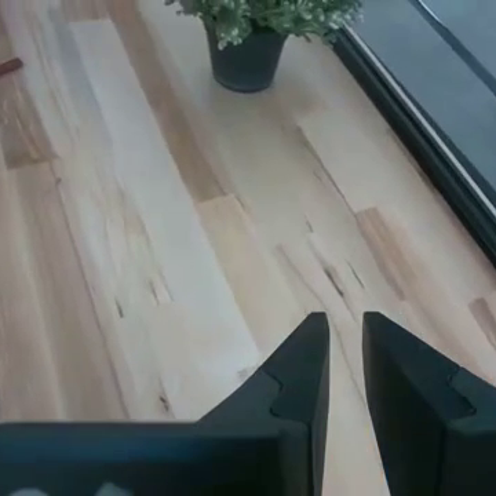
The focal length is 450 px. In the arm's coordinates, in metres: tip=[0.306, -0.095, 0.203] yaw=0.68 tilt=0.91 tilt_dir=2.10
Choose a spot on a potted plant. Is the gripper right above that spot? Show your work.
Potted plant: pixel (250, 25)
Spot straight below the gripper: (255, 446)
Gap right in the picture ≈ -0.031 m
Gap up in the picture ≈ 0.291 m
Picture right, in the arm's axes = (cos(yaw), sin(yaw)) = (cos(0.68), sin(0.68)) = (0.778, 0.629)
Picture up, in the arm's axes = (-sin(yaw), cos(yaw)) = (-0.629, 0.778)
Move = gap right × picture right + gap up × picture up = -0.031 × (0.778, 0.629) + 0.291 × (-0.629, 0.778) = (-0.207, 0.207) m
Goal = tip + move = (0.306, -0.095) + (-0.207, 0.207) = (0.099, 0.112) m
Distance to move = √((-0.207)² + 0.207²) = 0.293 m
Lined up (within 0.02 m)? 0.293 ≥ 0.02, so no
